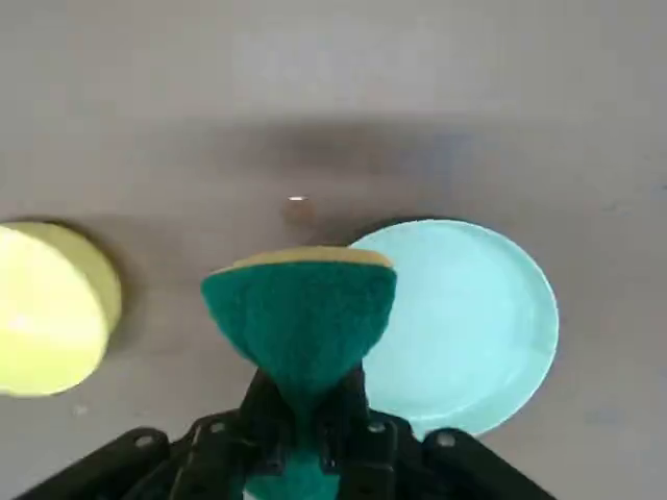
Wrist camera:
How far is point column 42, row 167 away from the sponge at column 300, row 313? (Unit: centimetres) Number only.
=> 23.8
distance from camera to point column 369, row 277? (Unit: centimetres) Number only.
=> 12.3
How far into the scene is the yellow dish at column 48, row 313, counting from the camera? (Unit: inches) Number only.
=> 11.4
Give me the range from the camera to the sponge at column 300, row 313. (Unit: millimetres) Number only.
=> 121
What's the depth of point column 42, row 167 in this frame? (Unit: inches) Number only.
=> 10.2
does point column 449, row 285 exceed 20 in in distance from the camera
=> no
